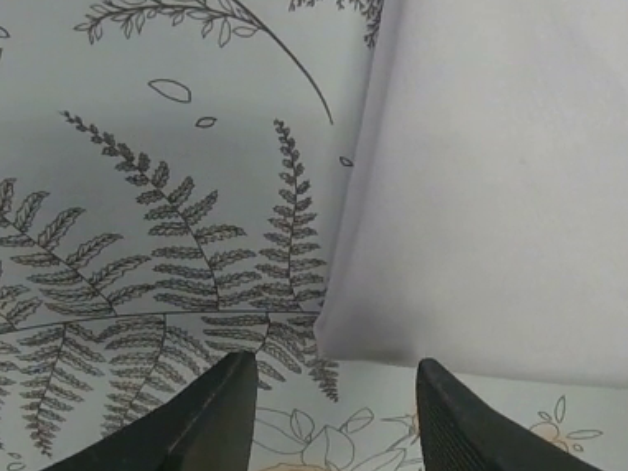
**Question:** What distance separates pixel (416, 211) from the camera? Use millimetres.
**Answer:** Looks like 150mm.

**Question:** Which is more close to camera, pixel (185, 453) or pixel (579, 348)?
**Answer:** Going with pixel (185, 453).

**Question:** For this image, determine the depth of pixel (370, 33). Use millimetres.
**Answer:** Somewhere near 133mm.

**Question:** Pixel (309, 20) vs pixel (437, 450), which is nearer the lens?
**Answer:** It looks like pixel (437, 450) is nearer.

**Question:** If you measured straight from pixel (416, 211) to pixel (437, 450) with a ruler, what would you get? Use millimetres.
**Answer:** My estimate is 62mm.

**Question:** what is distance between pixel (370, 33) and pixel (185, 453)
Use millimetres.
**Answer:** It's about 89mm.

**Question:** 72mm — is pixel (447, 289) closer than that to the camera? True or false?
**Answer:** false

